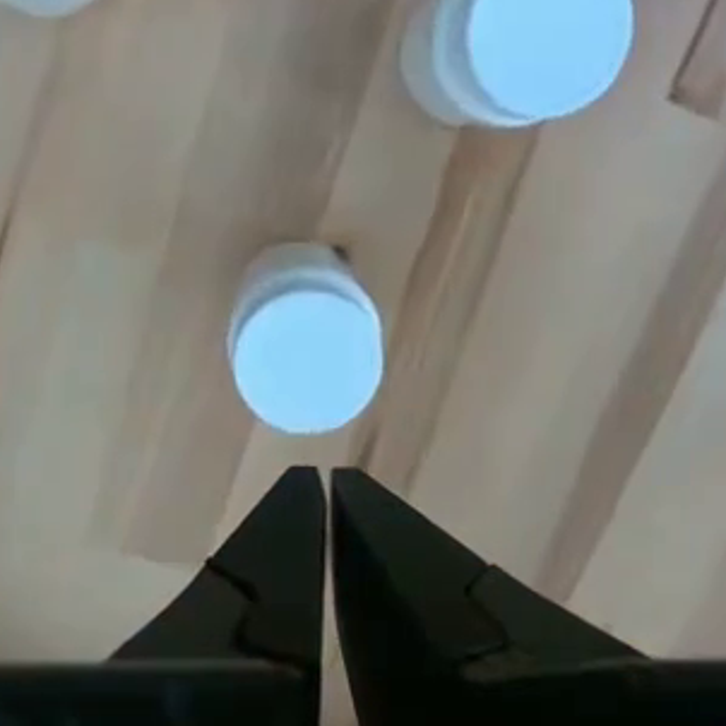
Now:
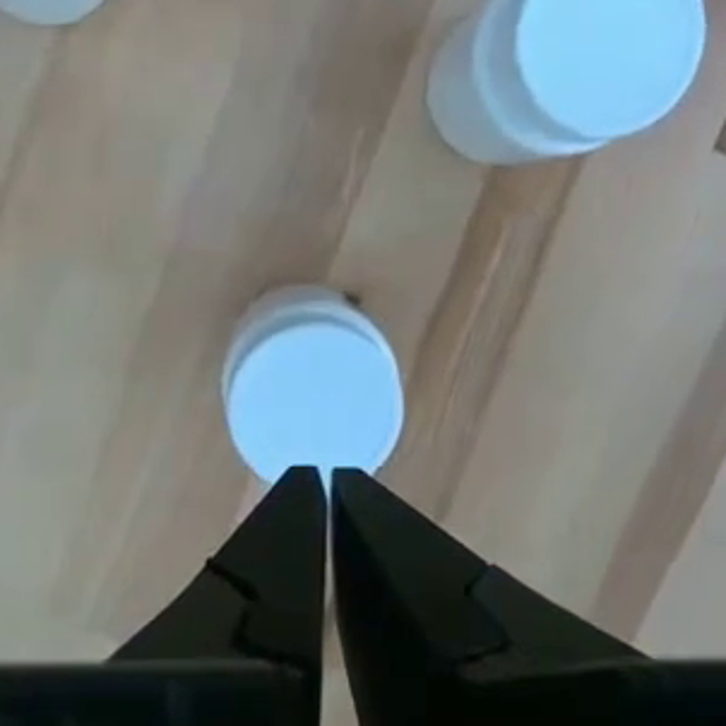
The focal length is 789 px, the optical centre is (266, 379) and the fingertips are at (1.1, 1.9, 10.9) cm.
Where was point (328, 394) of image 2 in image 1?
[319, 353]
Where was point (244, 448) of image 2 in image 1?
[248, 397]
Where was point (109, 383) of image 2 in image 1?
[129, 334]
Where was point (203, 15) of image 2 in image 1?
[190, 1]
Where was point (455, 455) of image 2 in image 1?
[439, 380]
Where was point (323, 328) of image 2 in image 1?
[311, 294]
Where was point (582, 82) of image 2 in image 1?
[525, 72]
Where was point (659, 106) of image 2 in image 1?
[596, 89]
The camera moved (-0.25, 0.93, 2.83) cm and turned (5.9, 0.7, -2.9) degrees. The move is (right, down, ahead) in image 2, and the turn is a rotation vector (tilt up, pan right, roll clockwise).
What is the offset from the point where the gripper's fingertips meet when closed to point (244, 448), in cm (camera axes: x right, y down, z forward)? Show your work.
Match in image 1: (248, 397)
Lens distortion: small
Without the rotation = (248, 397) rotated by (-5.9, -0.7, 2.9) degrees = (235, 478)
Disparity in y = 478 - 448 = 30 px
Pixels from centre = 478 - 379 = 99 px
Depth = (focal length * move down - pixels from centre * move ahead) / disparity = (789 * 0.93 - 99 * 2.83) / 30 = (733.77 - 280.17) / 30 = 453.6 / 30 = 15.1 cm
Right of the camera = (x - centre x) * depth / focal length = (244 - 266) * 15.1 / 789 = -0.4 cm
Down from the camera = (y - centre y) * depth / focal length = (448 - 379) * 15.1 / 789 = 1.3 cm
Offset = (right, down, depth) - fingertips = (-0.4, 1.3, 15.1) - (1.1, 1.9, 10.9) = (-1.5, -0.6, 4.2) cm
Would closing now pinch that exact spot? no
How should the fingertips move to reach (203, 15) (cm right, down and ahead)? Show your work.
Match in image 1: (190, 1)
Lens distortion: small
Without the rotation = (190, 1) rotated by (-5.9, -0.7, 2.9) degrees = (200, 93)
Disparity in y = 93 - 15 = 78 px
Pixels from centre = 93 - 379 = -286 px
Depth = (focal length * move down - pixels from centre * move ahead) / disparity = (789 * 0.93 - (-286) * 2.83) / 78 = (733.77 - (-809.38)) / 78 = 1543.15 / 78 = 19.8 cm
Right of the camera = (x - centre x) * depth / focal length = (203 - 266) * 19.8 / 789 = -1.6 cm
Down from the camera = (y - centre y) * depth / focal length = (15 - 379) * 19.8 / 789 = -9.1 cm
Offset = (right, down, depth) - fingertips = (-1.6, -9.1, 19.8) - (1.1, 1.9, 10.9) = (-2.7, -11.0, 8.9) cm
Would closing now pinch that exact spot? no
